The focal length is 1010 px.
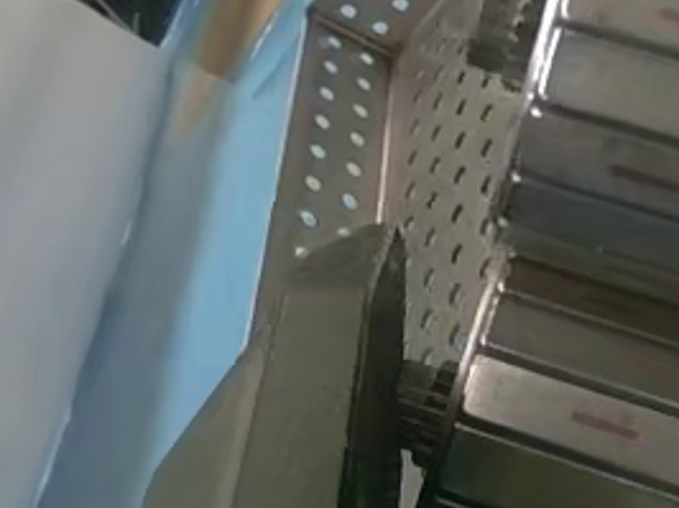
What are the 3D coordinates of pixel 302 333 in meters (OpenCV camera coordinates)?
(-0.003, 0.006, 0.079)

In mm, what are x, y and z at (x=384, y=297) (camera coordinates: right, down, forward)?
(4, 4, 87)

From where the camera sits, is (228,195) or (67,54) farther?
(67,54)

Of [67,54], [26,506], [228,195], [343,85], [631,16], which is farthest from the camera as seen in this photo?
[67,54]

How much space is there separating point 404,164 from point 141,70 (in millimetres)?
563

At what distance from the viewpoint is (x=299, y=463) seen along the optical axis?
2.61 inches

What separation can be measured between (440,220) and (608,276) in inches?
8.99

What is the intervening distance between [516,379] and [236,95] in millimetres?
586

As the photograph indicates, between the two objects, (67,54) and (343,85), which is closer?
(343,85)

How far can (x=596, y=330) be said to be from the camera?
7.8 cm

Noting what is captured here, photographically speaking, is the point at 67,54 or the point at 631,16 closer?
the point at 631,16

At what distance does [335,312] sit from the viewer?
81 millimetres

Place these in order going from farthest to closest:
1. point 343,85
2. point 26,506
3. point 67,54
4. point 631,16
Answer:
point 67,54
point 26,506
point 343,85
point 631,16

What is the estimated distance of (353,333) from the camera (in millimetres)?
78

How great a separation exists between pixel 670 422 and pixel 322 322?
2.8 centimetres

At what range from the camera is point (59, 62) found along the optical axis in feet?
2.682

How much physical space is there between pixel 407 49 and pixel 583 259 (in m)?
0.325

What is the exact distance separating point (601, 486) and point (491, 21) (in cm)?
3.8

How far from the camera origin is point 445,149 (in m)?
0.321

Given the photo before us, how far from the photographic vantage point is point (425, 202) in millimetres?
321

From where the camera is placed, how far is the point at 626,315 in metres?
0.079

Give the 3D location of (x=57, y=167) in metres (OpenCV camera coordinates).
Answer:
(-0.209, -0.066, 0.769)

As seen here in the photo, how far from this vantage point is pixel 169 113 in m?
0.831
